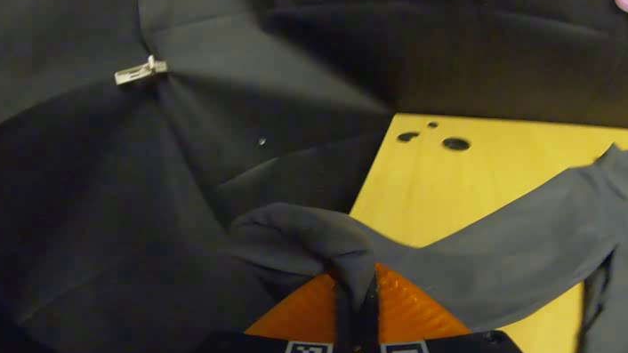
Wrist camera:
> Point <539, 21> or point <280, 78>: which one is farther away from the camera?
Point <280, 78>
> In this picture, how far from the camera is point <526, 129>, in m?
~0.47 m
> Range to point <163, 225>, in m?
~0.49 m
> Is the gap between the camera and point <554, 148> smaller than 0.2 m? (yes/no)
No
> How far would I have to move to get from point <460, 58> to point <388, 181> in a straight line, in m?
~0.31 m
